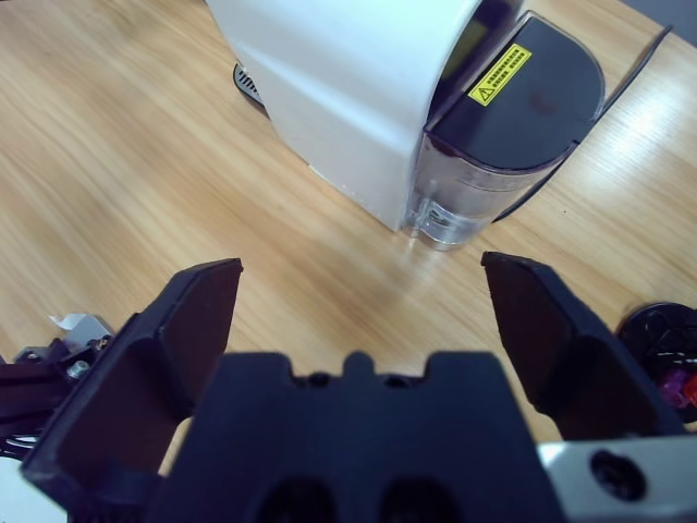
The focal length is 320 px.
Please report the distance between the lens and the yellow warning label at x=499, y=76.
approx. 18.2cm
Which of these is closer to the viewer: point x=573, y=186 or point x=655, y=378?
point x=655, y=378
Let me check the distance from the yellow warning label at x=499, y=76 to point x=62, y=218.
approx. 46.2cm
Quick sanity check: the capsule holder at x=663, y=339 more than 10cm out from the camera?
yes
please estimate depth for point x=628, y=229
approx. 32.8cm
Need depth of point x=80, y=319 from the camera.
approx. 33.7cm
